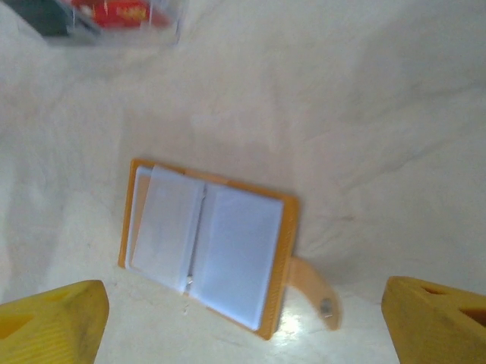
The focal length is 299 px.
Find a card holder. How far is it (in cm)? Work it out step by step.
Location: (206, 254)
Endpoints: (217, 312), (250, 185)
Size in pixels = √((250 - 217)² + (312 - 185)²) = 131 px
Actual size ≈ 10.2 cm
Distance from the camera = focal length · actual size / size in pixels = 299 · 10.2 / 131 = 23.3 cm
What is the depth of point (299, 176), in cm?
20.2
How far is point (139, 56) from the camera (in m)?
0.27
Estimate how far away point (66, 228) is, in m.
0.34
